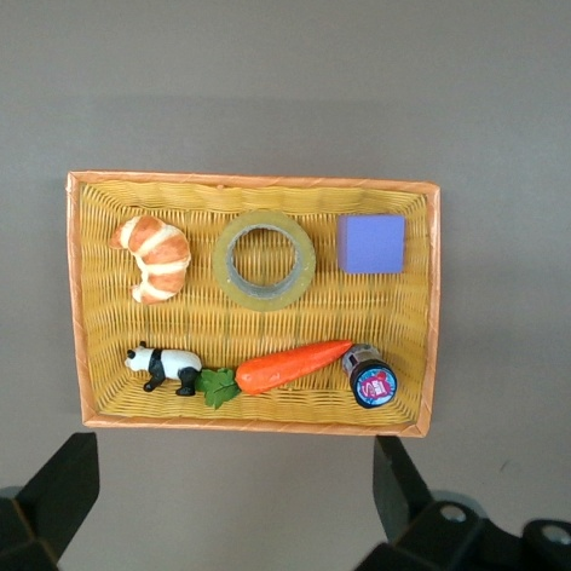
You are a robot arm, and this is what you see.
Seen from the wrist camera, the basket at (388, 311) is offset from the fingertips by 160 millimetres right.
In the end effector's own frame, reaching the tape takes a move of 1 millimetre right, 17 millimetres up and 361 millimetres forward.
The axial distance from the jaws to the basket is 407 millimetres.
